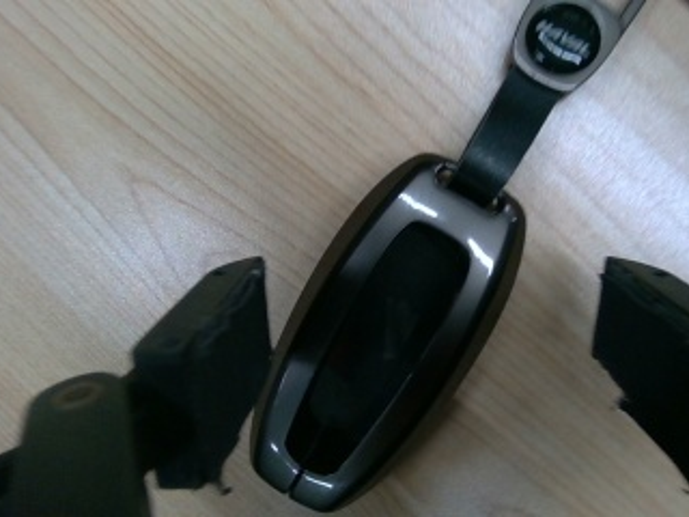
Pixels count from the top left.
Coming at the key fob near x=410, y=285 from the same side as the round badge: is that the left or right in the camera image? right
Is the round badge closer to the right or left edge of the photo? right
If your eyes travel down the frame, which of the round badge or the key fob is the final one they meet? the key fob
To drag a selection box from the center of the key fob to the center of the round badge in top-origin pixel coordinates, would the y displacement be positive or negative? negative
